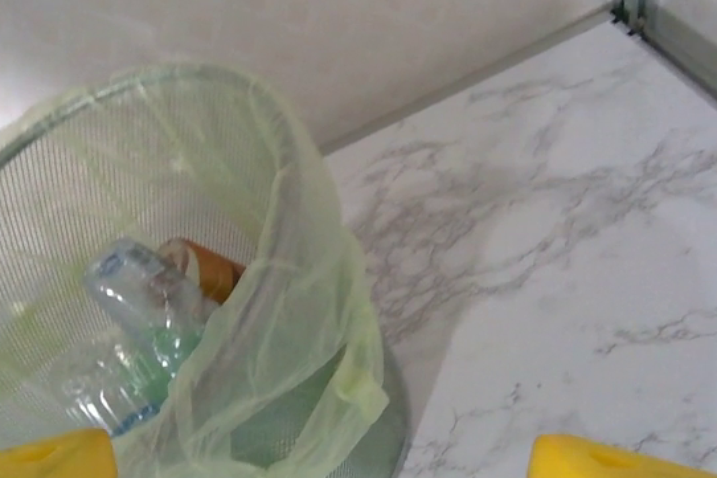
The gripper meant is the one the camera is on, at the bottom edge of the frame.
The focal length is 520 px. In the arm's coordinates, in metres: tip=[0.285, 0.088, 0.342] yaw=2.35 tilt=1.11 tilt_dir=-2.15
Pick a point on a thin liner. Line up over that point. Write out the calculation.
Thin liner: at (279, 375)
Going straight down, the gripper lands: below the picture
Offset right in the picture ≈ -0.049 m
Offset up in the picture ≈ 0.054 m
Picture right, in the arm's axes = (cos(yaw), sin(yaw)) = (cos(2.35), sin(2.35)) = (-0.703, 0.711)
Picture up, in the arm's axes = (-sin(yaw), cos(yaw)) = (-0.711, -0.703)
Move = offset right × picture right + offset up × picture up = -0.049 × (-0.703, 0.711) + 0.054 × (-0.711, -0.703) = (-0.004, -0.073) m
New position = tip + move = (0.285, 0.088) + (-0.004, -0.073) = (0.281, 0.015) m
Distance to move = √((-0.004)² + (-0.073)²) = 0.073 m
Lined up before the move (within 0.02 m)? 0.073 ≥ 0.02, so no
